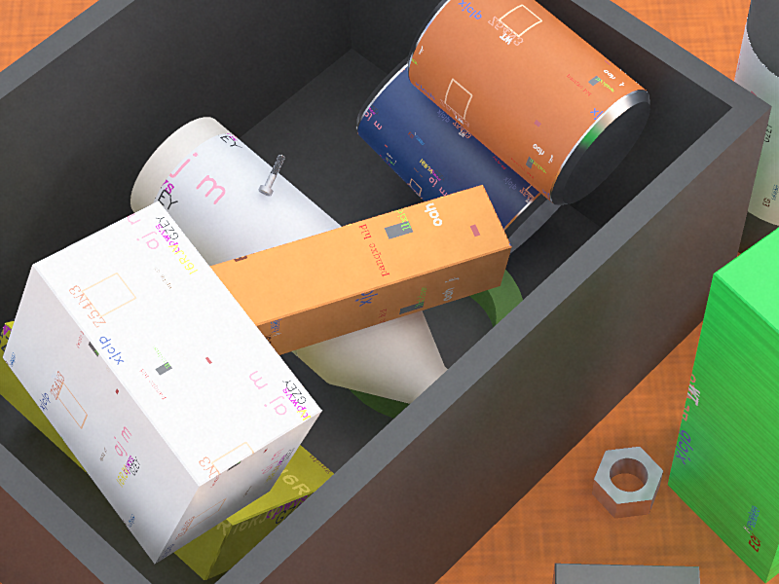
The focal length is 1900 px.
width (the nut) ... 32 millimetres.
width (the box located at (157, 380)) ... 147 millimetres.
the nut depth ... 1014 millimetres.
